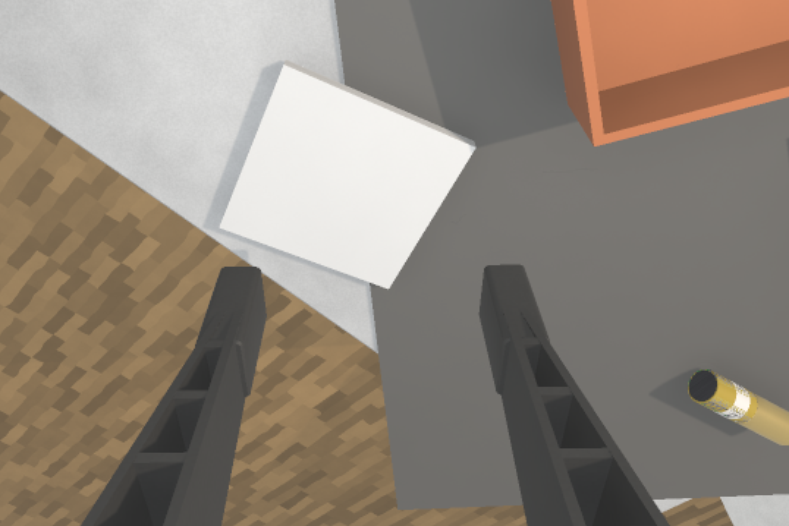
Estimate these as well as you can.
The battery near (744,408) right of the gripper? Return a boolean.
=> true
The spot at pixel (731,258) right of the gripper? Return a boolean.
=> true
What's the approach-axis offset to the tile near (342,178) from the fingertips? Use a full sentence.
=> Counting only the direction the gripper points, the tile near (342,178) is ahead of the jaw tips by 5.8 cm.
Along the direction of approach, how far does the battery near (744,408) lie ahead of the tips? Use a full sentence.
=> Along where the gripper points, the separation between its tips and the battery near (744,408) is 4.7 cm.
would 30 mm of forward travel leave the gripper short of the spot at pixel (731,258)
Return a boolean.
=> true
